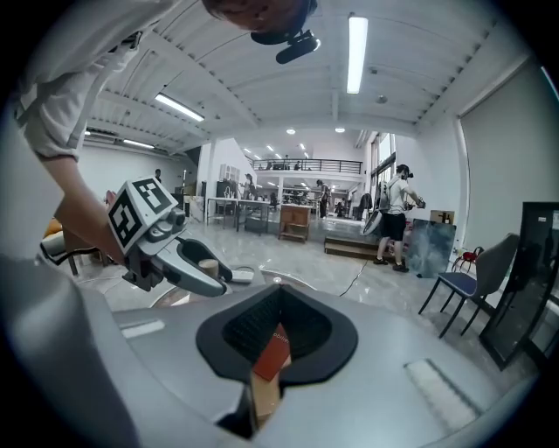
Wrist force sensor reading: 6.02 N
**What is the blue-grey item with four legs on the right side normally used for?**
Sitting on

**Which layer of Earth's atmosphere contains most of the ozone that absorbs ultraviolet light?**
Most of the ozone is found in the stratosphere.

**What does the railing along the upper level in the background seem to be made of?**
Dark metal

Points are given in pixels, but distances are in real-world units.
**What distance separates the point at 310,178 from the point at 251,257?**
4.54 meters

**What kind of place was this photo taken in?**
A large indoor workshop or lab

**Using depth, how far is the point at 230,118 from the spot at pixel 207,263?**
3.97 meters

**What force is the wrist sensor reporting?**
The wrist sensor is reporting a force of 6.02 N.

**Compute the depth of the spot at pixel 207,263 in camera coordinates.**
0.18 meters

